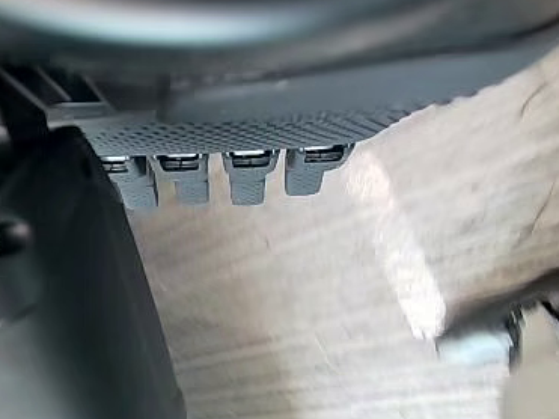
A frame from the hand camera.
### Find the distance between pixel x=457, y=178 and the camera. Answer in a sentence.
Relative to the camera, pixel x=457, y=178 sits at a depth of 66.2 cm.

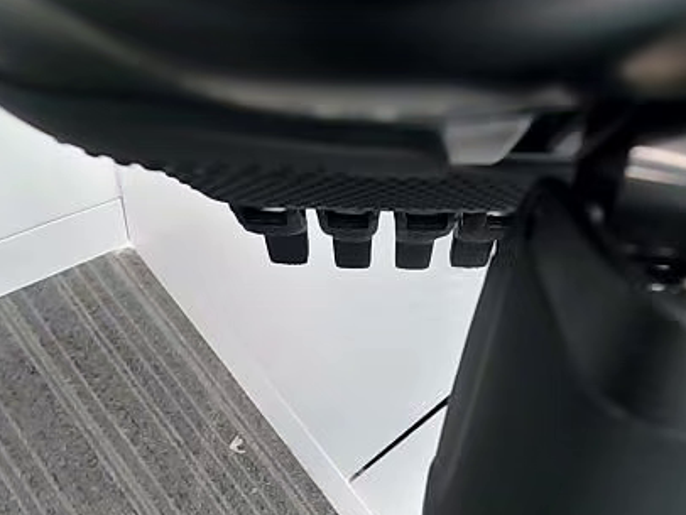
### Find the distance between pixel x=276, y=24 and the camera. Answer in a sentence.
Relative to the camera, pixel x=276, y=24 sits at a depth of 4.9 cm.

